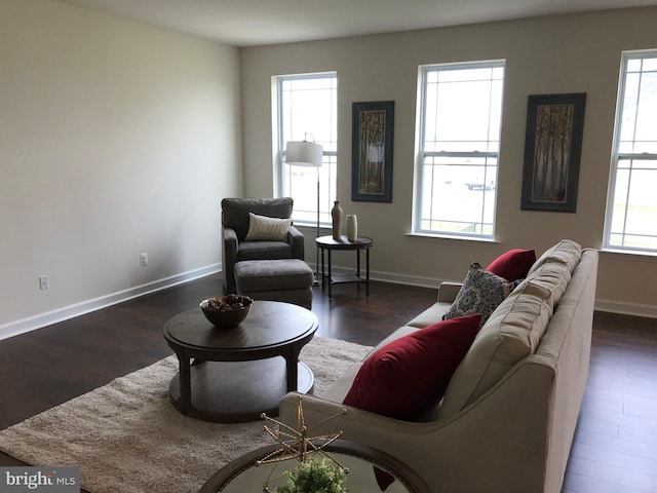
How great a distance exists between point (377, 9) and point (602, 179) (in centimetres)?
243

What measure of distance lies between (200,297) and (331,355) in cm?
198

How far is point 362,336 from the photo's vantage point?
3.96 metres

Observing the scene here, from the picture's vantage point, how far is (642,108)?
4379 mm

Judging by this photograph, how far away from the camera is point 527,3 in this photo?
4098mm

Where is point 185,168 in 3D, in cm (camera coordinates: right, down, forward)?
(-154, -83, 554)

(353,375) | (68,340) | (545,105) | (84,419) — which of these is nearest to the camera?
(353,375)

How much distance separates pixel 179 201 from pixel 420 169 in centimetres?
258

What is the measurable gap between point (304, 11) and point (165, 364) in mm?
3074

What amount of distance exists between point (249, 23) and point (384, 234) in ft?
8.19

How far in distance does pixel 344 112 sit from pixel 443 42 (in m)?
1.24

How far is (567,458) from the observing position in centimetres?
228

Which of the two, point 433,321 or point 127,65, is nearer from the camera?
point 433,321

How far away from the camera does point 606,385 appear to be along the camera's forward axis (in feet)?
10.5

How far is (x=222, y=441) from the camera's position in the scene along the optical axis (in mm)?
2523

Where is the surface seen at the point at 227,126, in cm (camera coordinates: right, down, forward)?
(-119, -140, 606)

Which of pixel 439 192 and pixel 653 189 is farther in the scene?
pixel 439 192

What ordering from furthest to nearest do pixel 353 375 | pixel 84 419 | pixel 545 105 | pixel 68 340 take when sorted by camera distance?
pixel 545 105 > pixel 68 340 > pixel 84 419 > pixel 353 375

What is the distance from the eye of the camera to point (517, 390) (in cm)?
135

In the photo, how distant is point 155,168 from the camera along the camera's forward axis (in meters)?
5.18

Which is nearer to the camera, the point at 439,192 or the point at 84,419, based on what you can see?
the point at 84,419

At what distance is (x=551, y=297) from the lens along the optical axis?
1897mm

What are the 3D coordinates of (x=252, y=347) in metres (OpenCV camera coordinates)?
(-0.38, 0.50, 2.58)
